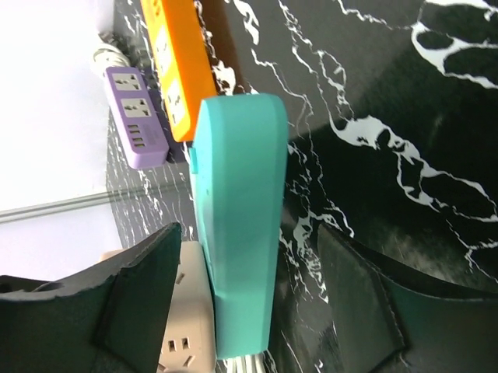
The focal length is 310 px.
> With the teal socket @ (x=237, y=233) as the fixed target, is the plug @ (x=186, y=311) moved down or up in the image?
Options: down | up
up
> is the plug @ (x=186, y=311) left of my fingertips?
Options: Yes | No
Yes
